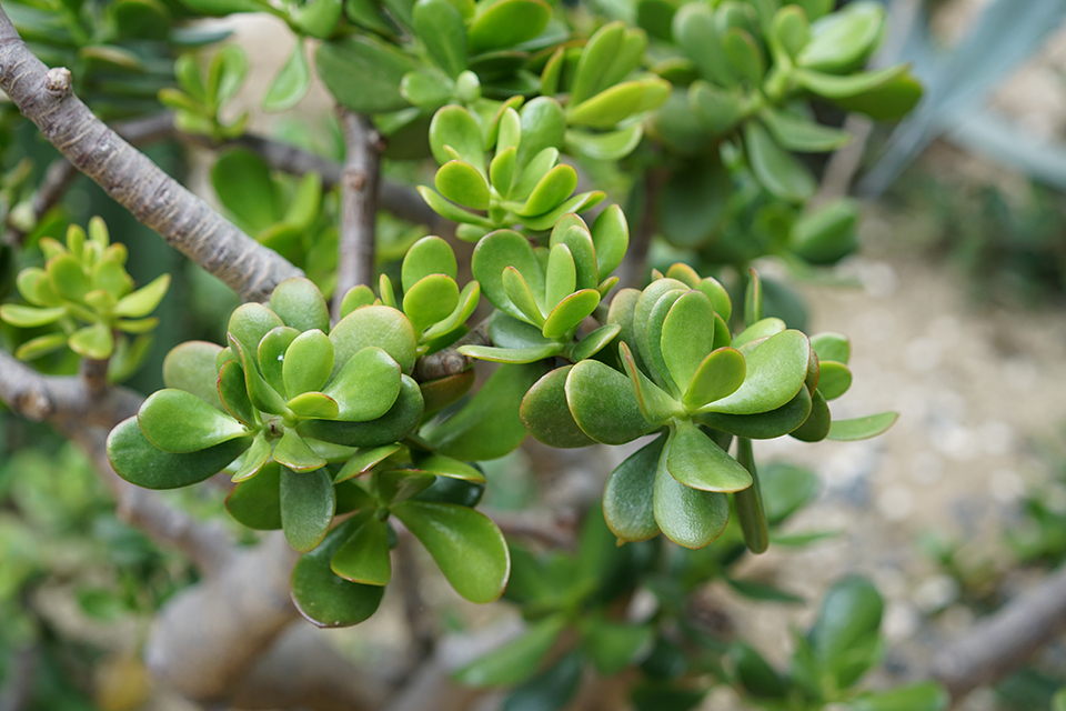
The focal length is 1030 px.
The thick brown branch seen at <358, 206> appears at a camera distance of 38 cm.
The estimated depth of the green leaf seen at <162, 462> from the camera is 29 cm.
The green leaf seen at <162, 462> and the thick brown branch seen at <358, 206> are 13 cm apart.
